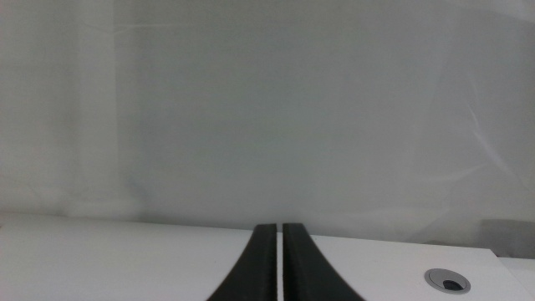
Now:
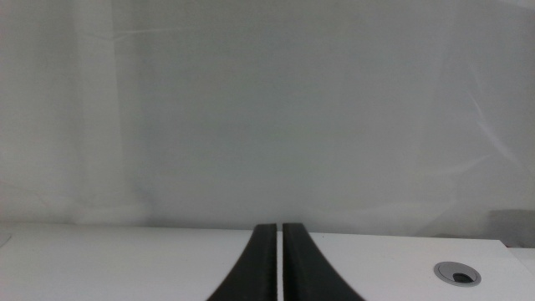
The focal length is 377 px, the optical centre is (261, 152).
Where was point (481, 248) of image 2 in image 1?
[472, 257]
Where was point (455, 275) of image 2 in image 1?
[445, 282]
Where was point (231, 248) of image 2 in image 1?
[223, 247]
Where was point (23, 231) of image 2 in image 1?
[14, 221]
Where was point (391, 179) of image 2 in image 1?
[386, 184]
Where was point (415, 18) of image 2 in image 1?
[417, 26]
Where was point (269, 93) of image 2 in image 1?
[268, 93]
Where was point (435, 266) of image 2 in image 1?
[426, 272]
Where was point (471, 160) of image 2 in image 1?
[465, 169]
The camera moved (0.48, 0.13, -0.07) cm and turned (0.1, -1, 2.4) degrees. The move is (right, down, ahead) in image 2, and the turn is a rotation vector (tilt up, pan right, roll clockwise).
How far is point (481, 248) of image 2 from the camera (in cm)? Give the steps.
Match in image 1: (472, 257)
Lens distortion: small
Corrected for the turn = (472, 257) rotated by (-0.1, 1, -2.4) degrees = (485, 250)
Disparity in x = 485 - 481 = 4 px, too small to triangulate
Depth ≈ 55.9 cm
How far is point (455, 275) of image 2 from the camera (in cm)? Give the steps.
Match in image 1: (445, 282)
Lens distortion: small
Corrected for the turn = (445, 282) rotated by (-0.1, 1, -2.4) degrees = (459, 276)
Disparity in x = 459 - 455 = 4 px, too small to triangulate
Depth ≈ 48.8 cm
